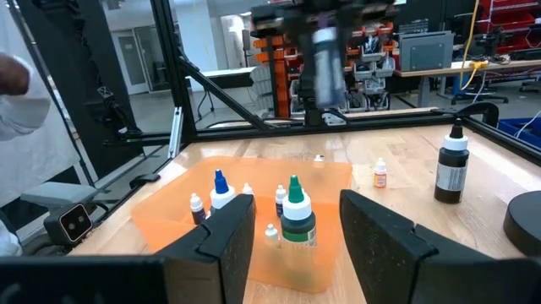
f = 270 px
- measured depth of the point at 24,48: 74.3in
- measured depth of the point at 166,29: 27.3in
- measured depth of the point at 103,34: 97.9in
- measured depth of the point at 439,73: 71.5in
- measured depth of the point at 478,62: 75.6in
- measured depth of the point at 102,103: 26.9in
